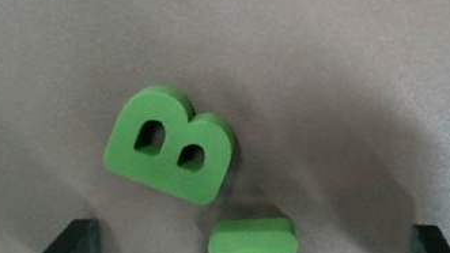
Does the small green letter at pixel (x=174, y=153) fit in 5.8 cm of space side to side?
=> yes
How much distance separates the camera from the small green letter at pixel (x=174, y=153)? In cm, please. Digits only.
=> 13.6
